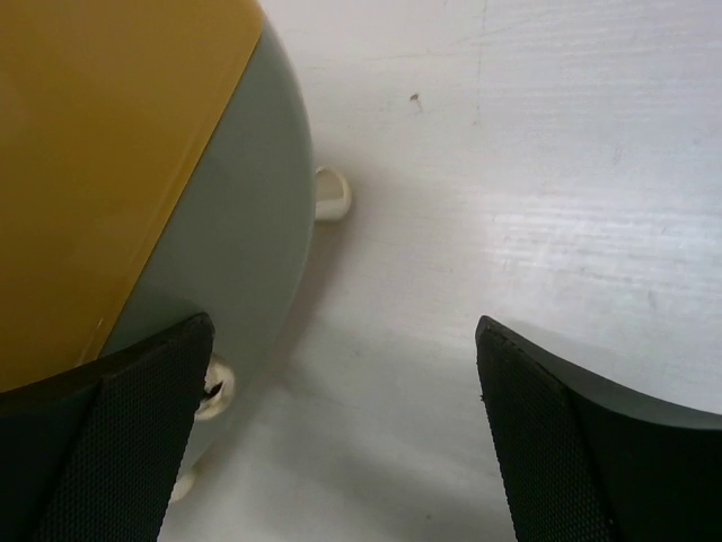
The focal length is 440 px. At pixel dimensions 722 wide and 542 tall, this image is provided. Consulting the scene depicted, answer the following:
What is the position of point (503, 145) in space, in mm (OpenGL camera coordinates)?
(57, 53, -175)

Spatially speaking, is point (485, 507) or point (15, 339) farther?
point (485, 507)

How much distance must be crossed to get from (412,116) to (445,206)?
4.6 centimetres

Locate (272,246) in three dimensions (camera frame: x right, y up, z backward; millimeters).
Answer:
(-30, 10, -149)

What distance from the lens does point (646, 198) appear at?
149 millimetres

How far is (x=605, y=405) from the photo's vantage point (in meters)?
0.076

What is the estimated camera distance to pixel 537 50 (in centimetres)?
17.4

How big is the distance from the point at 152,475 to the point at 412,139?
0.158m

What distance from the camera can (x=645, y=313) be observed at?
14.4 cm

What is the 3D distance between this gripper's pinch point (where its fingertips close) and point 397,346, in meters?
0.041

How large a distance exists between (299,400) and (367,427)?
0.117 ft

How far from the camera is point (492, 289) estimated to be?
0.552 feet

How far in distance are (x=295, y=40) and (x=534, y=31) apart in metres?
0.125

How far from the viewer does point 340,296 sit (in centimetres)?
19.9

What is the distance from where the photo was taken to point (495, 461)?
158 mm

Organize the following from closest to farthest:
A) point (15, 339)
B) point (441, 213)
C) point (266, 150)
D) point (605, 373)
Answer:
point (15, 339), point (266, 150), point (605, 373), point (441, 213)

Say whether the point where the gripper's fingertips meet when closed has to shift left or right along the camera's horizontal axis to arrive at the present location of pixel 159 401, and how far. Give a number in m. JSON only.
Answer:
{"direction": "left", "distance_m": 0.045}

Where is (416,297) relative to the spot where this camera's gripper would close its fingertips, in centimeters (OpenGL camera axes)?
(2.9, 0.8, -3.3)

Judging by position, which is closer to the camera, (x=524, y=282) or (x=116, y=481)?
(x=116, y=481)

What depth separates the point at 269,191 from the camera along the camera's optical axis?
0.133m

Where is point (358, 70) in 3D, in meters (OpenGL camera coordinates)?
(-0.002, 0.101, -0.214)

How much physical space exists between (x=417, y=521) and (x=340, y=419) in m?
0.050

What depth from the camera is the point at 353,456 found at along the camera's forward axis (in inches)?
7.25

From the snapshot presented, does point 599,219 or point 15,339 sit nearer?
point 15,339

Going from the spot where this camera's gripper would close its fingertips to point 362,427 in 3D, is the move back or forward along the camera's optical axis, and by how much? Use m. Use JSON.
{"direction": "forward", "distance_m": 0.035}

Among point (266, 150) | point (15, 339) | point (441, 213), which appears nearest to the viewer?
point (15, 339)

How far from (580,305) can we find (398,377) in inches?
2.91
